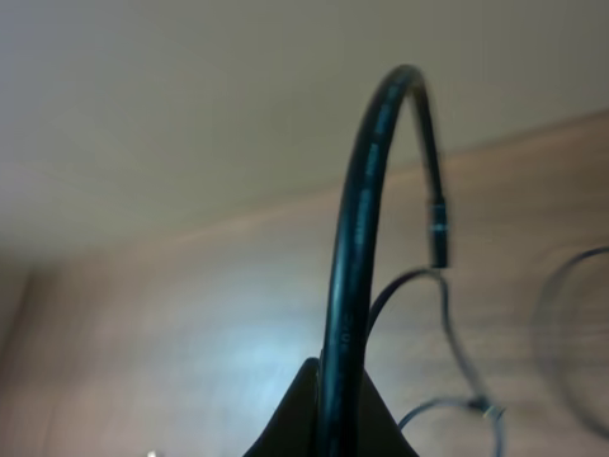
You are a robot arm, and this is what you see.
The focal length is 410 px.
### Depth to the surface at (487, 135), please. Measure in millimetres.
around 515 millimetres

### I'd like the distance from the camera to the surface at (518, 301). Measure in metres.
around 0.431 metres

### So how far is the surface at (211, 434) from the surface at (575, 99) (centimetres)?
around 62.9 centimetres

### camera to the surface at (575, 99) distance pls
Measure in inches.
around 17.6 inches

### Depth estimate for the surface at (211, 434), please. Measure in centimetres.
around 57.4 centimetres

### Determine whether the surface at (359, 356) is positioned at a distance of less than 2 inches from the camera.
no

